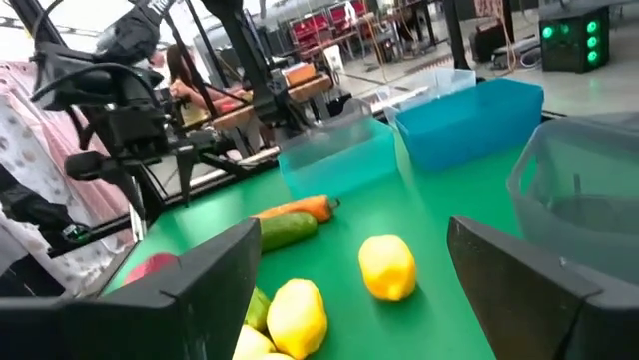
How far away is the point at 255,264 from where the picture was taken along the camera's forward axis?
0.102m

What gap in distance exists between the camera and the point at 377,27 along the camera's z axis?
182.45 inches

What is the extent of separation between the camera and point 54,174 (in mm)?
3095

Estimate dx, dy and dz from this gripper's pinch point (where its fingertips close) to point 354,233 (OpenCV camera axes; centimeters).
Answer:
(3.9, 5.3, 34.4)

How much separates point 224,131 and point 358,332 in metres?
2.407

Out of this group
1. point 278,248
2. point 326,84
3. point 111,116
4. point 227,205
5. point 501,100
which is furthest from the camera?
point 326,84

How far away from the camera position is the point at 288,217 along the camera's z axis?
1.494ft

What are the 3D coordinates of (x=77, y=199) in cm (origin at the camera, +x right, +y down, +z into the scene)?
(-239.9, 17.8, 321.9)

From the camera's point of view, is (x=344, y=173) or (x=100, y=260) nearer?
(x=344, y=173)

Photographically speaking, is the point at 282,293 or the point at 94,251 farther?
the point at 94,251

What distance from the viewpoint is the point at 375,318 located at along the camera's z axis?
1.034ft

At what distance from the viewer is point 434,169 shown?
0.522 metres

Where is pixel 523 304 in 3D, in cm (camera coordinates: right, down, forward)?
(4.5, 2.7, 7.1)

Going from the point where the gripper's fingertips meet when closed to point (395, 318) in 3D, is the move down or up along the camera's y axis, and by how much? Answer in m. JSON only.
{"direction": "down", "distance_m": 0.110}

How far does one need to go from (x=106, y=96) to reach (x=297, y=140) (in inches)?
13.65

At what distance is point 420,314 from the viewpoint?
30.0cm

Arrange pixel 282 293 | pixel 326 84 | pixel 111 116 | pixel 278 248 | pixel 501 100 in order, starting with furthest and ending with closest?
pixel 326 84
pixel 501 100
pixel 278 248
pixel 111 116
pixel 282 293

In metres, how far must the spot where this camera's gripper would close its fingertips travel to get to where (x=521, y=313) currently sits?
0.052

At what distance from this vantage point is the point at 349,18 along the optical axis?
180.48 inches

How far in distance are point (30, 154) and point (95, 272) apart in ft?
4.249

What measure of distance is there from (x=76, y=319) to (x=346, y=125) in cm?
64.1

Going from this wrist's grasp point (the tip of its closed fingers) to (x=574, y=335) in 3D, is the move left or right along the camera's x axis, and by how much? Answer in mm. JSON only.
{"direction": "right", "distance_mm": 36}

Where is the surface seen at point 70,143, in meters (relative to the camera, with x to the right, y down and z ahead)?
(-2.457, -0.374, 3.204)

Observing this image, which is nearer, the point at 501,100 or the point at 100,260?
the point at 501,100

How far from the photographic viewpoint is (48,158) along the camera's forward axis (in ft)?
10.131

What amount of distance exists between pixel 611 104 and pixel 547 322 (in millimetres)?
3076

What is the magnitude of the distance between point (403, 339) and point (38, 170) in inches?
149.12
